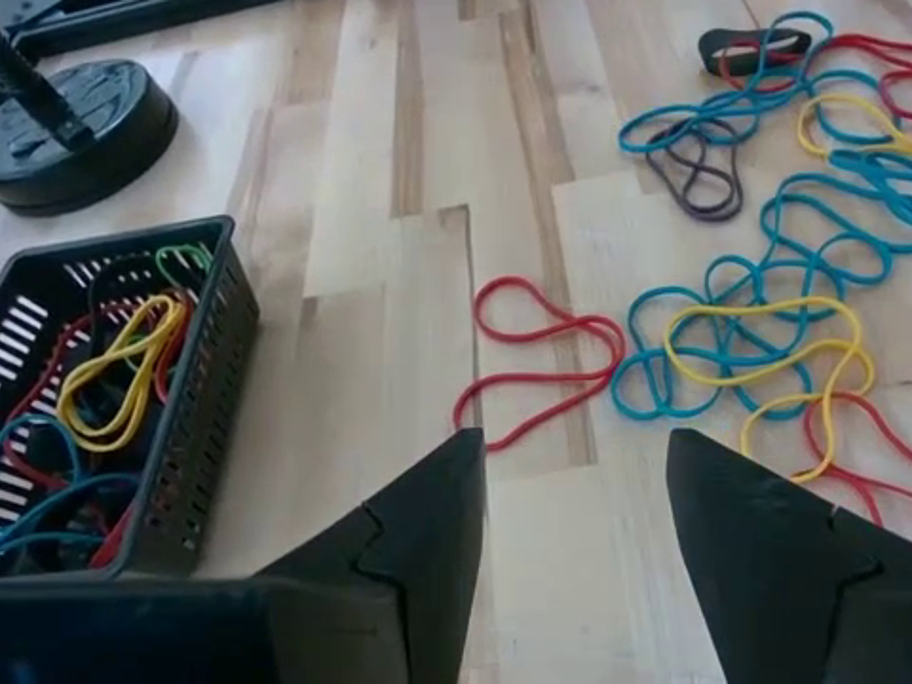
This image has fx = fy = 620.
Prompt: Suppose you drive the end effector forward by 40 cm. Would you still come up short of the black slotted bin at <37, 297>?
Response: No

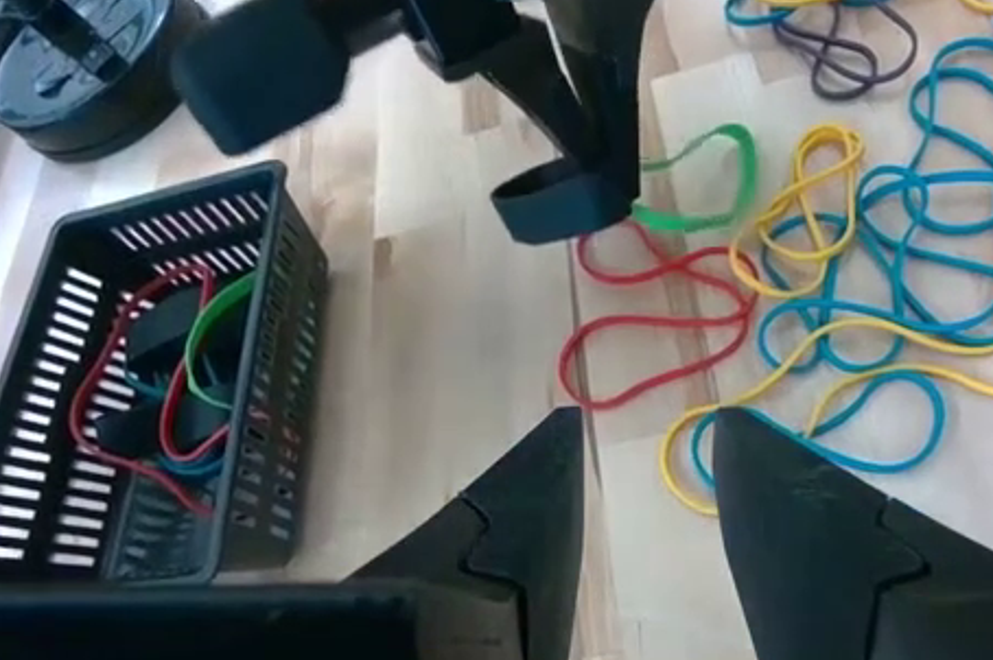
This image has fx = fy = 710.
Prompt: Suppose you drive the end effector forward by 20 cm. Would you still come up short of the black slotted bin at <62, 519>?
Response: No

